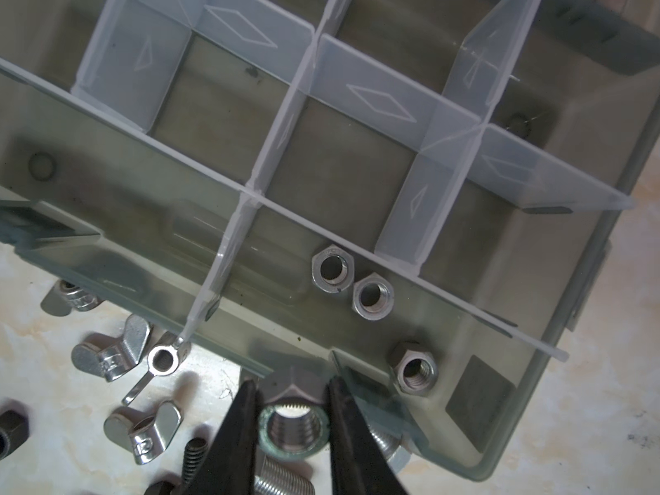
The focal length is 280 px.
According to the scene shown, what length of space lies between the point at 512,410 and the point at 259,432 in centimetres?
12.3

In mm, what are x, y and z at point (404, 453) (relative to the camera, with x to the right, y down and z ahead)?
(39, 105, 161)

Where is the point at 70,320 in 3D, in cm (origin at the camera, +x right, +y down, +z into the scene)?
(-15.6, 4.1, 14.9)

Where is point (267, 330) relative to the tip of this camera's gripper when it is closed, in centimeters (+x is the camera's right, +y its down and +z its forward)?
(-2.7, -0.2, 7.0)

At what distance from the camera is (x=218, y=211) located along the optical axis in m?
0.16

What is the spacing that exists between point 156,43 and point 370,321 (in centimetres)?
17.9

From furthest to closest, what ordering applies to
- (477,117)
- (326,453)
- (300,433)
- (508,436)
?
1. (326,453)
2. (508,436)
3. (477,117)
4. (300,433)

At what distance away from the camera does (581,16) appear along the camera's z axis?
0.453 ft

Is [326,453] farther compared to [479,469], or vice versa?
[326,453]

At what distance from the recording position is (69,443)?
0.503ft

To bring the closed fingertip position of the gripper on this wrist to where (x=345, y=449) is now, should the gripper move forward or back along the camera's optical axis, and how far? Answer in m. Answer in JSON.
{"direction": "back", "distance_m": 0.027}

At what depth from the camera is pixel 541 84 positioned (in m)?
0.18

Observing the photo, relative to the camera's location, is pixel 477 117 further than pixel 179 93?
No

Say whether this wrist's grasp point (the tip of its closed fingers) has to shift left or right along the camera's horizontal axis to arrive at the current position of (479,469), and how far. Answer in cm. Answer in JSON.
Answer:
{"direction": "right", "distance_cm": 8.0}

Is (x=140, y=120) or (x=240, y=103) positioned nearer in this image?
(x=140, y=120)

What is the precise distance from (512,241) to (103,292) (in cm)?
22.2

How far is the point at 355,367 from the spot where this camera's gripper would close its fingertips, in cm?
8.4

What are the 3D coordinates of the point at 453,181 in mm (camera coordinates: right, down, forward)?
(51, -26, 124)

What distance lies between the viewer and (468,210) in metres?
0.18

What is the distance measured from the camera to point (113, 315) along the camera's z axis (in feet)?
0.50

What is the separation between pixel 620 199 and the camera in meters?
0.13

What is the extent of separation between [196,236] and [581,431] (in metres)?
0.27

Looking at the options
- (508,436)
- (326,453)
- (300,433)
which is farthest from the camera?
(326,453)

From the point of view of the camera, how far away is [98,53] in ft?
0.31

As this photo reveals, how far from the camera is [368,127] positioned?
16.9 cm

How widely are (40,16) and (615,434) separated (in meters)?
0.43

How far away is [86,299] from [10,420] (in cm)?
8.8
